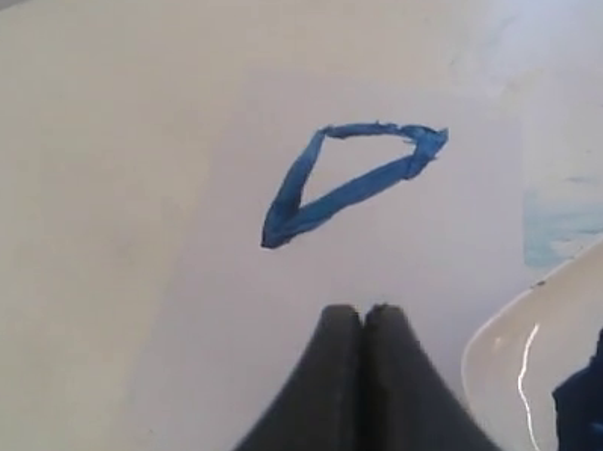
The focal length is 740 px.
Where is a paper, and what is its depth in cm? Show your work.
Pixel: (431, 248)
Edge pixels: (193, 230), (473, 331)
Span in the image = sqrt((473 - 193)**2 + (331 - 230)**2) = 298 px
Real span ~ 17.8 cm
Depth = focal length * real span / span in the image = 740 * 17.8 / 298 = 44.2 cm
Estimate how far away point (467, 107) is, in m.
0.54
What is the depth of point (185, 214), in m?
0.47
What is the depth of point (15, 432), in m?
0.38
